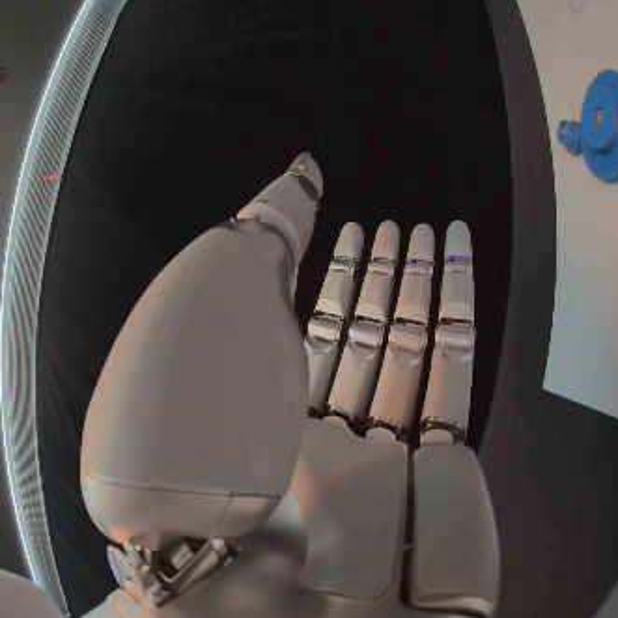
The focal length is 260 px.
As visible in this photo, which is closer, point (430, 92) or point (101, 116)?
point (430, 92)

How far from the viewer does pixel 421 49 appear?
540mm

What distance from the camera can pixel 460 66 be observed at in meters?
0.517

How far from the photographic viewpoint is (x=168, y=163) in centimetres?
69.1

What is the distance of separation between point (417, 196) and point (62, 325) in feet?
4.521

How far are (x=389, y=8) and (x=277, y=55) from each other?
15.38 inches

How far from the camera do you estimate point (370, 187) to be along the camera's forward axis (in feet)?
1.827

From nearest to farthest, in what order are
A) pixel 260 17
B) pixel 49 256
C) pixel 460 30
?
pixel 460 30, pixel 260 17, pixel 49 256

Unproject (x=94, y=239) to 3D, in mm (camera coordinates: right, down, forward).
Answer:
(-841, -197, 751)

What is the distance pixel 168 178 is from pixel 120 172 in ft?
0.940

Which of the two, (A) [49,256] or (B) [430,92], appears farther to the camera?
(A) [49,256]

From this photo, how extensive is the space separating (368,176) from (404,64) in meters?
0.319

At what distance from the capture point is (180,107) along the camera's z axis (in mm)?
695

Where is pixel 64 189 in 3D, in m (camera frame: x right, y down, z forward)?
(-1.213, -0.446, 0.819)

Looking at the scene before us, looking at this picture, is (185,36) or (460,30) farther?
(185,36)

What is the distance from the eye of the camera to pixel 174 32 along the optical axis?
2.371ft

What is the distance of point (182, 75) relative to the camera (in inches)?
27.62

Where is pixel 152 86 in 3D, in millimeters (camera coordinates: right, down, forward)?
(-623, -716, 730)

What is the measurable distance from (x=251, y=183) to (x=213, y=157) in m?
0.155

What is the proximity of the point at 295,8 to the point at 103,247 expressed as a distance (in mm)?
1002

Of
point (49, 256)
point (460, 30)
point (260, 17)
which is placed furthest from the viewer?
point (49, 256)

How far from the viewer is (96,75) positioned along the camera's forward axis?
829 millimetres

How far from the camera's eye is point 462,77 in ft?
1.698
